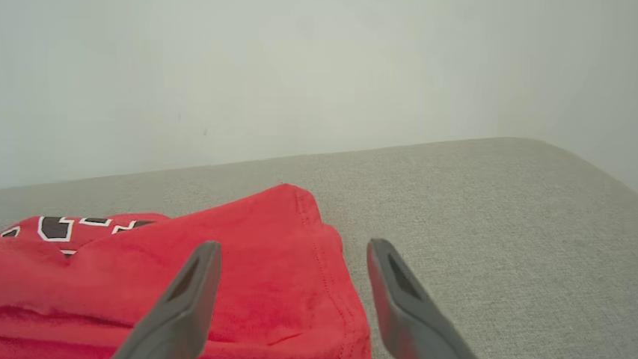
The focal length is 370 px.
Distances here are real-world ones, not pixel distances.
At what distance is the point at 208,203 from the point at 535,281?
11.55 inches

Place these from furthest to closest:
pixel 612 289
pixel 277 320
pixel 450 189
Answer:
pixel 450 189, pixel 612 289, pixel 277 320

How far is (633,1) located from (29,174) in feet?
3.407

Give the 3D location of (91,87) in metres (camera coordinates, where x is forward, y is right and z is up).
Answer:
(0.601, -0.361, 0.145)

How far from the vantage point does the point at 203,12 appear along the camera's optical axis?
0.577 metres

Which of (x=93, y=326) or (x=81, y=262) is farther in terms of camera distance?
(x=81, y=262)

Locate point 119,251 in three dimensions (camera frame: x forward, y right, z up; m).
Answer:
(0.238, -0.134, -0.048)

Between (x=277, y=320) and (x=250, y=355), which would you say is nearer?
(x=250, y=355)

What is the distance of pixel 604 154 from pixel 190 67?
2.489ft

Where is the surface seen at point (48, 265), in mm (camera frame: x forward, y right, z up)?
(210, -164, -51)

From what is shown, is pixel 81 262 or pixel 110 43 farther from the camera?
pixel 110 43

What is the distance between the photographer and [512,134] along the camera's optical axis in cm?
68.6

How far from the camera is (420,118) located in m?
0.662

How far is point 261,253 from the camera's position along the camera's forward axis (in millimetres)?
247

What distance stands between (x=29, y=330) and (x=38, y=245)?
0.062 m

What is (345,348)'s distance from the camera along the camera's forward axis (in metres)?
0.182

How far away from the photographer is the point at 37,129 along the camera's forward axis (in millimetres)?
616

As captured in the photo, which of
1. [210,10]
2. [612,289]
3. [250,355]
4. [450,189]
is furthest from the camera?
[210,10]

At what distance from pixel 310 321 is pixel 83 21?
587 mm

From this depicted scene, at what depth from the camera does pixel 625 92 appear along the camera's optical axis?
0.669 metres

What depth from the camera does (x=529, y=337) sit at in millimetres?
214

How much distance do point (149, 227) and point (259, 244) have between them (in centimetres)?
8.0

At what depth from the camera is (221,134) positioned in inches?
25.46
